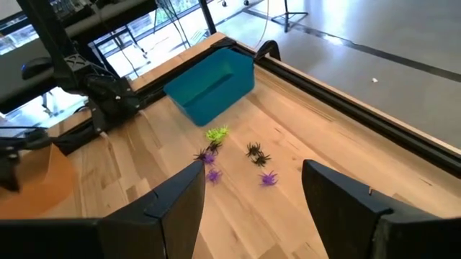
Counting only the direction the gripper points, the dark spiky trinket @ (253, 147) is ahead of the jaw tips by 30 centimetres.
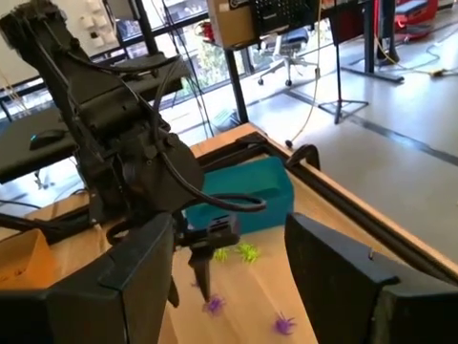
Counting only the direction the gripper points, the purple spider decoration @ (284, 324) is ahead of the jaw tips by 20 centimetres.
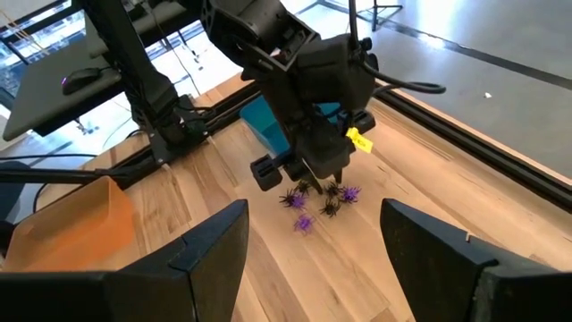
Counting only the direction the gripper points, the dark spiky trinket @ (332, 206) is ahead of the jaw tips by 29 centimetres.
